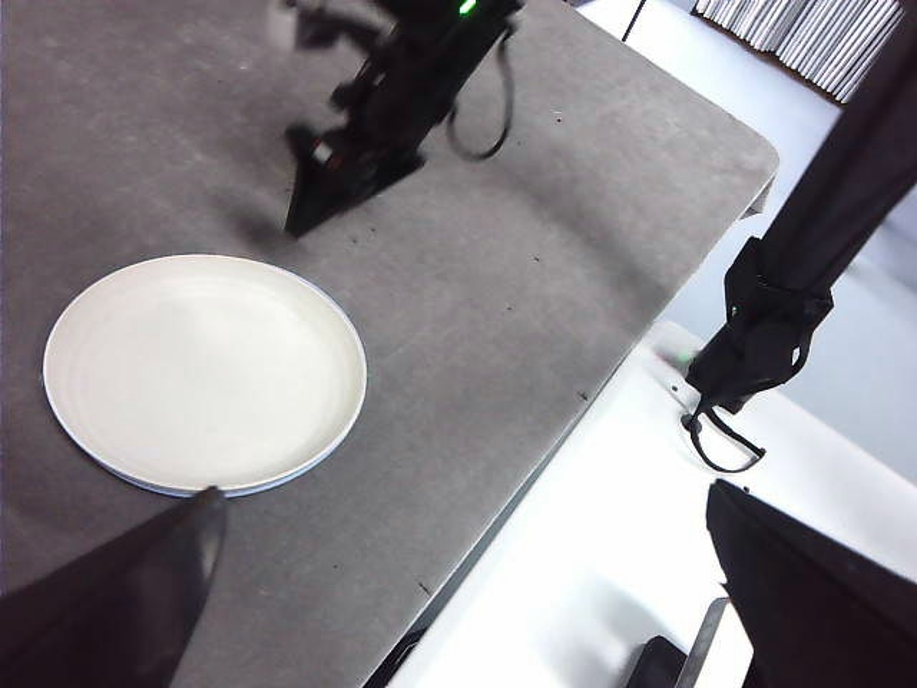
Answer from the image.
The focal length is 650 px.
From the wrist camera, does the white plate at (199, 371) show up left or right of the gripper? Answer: left
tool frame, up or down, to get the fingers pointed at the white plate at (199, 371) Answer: down
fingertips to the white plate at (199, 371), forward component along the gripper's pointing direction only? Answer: 12.9 in
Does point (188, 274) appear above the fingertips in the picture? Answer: yes
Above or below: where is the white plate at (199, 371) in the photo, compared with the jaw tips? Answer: above
